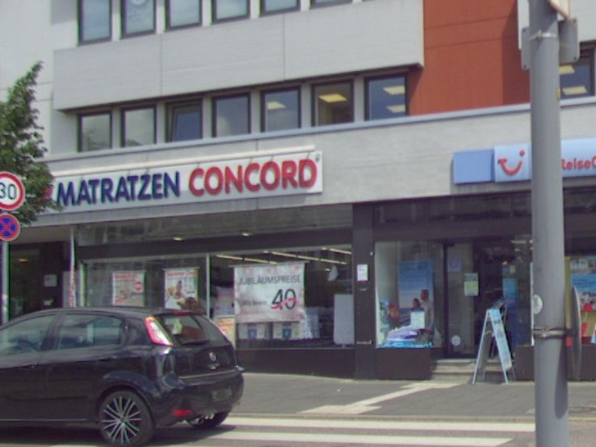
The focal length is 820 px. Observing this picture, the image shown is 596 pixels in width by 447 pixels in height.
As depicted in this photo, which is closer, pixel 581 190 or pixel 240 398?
pixel 240 398

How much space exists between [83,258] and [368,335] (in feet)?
23.8

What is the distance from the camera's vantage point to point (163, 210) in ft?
60.6

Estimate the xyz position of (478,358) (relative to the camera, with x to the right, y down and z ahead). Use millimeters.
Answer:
(3615, 2624, 16038)

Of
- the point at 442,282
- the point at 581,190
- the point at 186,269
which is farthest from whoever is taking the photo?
the point at 186,269

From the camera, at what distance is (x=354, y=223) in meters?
16.4

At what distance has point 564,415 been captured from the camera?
9.37 meters

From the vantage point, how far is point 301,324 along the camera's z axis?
17199 millimetres

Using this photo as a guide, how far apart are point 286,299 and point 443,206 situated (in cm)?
372

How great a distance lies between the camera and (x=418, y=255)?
1855 centimetres

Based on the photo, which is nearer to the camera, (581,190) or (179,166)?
(581,190)

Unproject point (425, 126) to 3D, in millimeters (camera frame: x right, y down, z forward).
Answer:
(2441, -1809, 15639)

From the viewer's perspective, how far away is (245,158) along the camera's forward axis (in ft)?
56.4

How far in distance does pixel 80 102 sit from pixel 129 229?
4.95 metres

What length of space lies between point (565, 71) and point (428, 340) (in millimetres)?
13160

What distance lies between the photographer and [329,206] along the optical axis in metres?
16.6

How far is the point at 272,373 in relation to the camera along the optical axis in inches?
363

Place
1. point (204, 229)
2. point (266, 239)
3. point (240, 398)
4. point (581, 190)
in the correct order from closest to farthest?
1. point (240, 398)
2. point (581, 190)
3. point (266, 239)
4. point (204, 229)

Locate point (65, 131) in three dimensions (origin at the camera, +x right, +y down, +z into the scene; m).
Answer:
(-6.23, -2.41, 24.38)

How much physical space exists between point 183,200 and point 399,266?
191 inches

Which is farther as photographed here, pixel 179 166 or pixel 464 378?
pixel 179 166

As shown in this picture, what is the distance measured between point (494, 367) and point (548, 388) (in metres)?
1.87

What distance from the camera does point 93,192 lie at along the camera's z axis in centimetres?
1930
